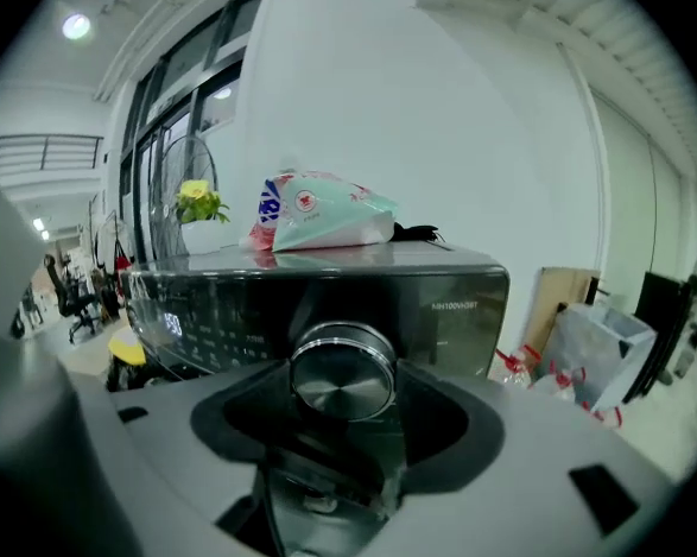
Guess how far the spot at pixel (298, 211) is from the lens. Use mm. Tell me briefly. The spot at pixel (298, 211) sits 187 millimeters from the camera.
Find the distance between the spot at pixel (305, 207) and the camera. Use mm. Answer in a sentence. The range from the camera to the spot at pixel (305, 207) is 184 millimeters.
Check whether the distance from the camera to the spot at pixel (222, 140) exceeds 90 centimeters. yes
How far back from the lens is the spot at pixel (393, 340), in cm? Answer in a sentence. Measured from the camera, the spot at pixel (393, 340) is 10.3 centimeters away.
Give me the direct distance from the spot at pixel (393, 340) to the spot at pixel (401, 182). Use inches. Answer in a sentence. As the crow flies, the spot at pixel (393, 340) to the spot at pixel (401, 182) is 32.8 inches.
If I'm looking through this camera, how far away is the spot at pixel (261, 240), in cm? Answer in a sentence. Seen from the camera, the spot at pixel (261, 240) lies at a depth of 26.8 centimeters.
